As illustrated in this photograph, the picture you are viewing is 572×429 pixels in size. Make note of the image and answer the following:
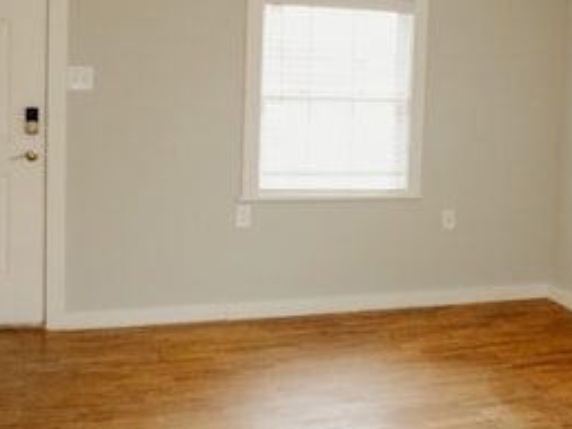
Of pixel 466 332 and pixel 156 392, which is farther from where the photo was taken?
pixel 466 332

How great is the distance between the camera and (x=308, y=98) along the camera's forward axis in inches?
182

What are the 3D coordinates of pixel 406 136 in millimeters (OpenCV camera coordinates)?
(721, -467, 4740)

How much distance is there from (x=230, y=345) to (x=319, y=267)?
0.77 m

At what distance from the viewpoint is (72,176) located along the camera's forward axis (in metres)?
4.46

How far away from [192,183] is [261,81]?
677 mm

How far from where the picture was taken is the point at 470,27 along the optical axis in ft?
15.3

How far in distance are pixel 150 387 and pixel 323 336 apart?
1009 mm

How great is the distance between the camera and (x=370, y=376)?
3765 millimetres

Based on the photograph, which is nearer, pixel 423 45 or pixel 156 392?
pixel 156 392

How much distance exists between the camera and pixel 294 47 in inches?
179

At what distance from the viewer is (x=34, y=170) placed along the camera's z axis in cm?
445

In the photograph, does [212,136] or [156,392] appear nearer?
[156,392]

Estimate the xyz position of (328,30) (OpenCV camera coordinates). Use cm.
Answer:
(24, -107, 457)

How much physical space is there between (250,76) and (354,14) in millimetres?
714

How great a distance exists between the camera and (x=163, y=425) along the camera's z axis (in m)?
3.33

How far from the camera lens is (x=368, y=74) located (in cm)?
465

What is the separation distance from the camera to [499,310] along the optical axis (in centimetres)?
479

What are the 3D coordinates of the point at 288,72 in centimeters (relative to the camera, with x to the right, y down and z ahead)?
(2, -81, 457)

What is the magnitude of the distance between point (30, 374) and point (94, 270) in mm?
760

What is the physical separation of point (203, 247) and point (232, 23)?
4.11 ft
